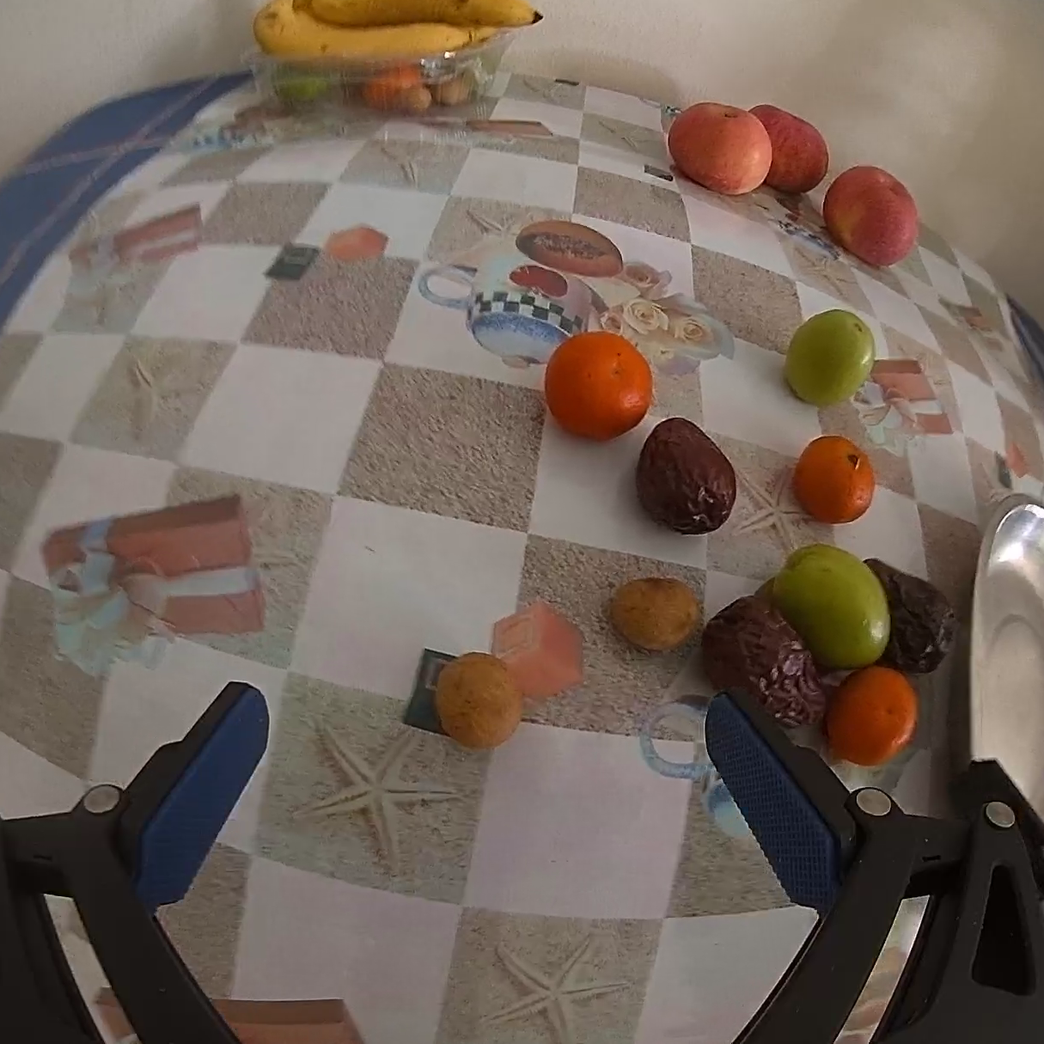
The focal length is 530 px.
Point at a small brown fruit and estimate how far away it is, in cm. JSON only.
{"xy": [477, 699], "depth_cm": 13.4}
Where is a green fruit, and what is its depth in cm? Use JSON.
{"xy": [832, 605], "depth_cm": 14.6}
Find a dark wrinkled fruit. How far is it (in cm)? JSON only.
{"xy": [686, 476], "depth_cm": 15.8}
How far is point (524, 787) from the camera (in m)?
0.146
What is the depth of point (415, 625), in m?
0.163
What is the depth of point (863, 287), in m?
0.256
